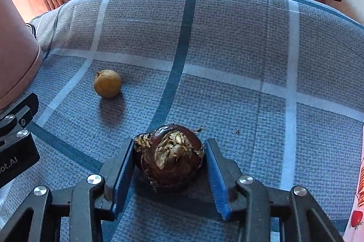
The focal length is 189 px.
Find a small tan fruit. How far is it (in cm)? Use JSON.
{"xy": [107, 83], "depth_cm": 15.6}
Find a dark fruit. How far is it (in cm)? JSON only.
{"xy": [170, 161], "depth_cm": 9.6}
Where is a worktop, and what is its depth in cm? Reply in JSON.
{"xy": [228, 37], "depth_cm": 16.0}
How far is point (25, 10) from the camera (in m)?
0.630
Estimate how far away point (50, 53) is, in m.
0.233
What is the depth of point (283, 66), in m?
0.145
